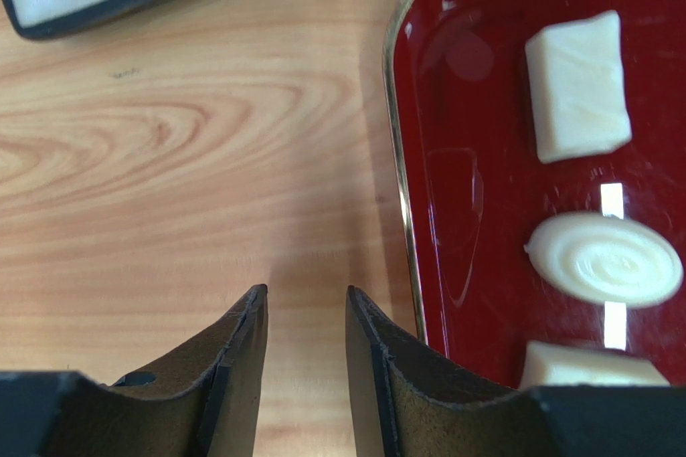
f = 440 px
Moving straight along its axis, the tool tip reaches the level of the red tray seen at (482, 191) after two centimetres.
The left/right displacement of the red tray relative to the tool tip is six centimetres right.
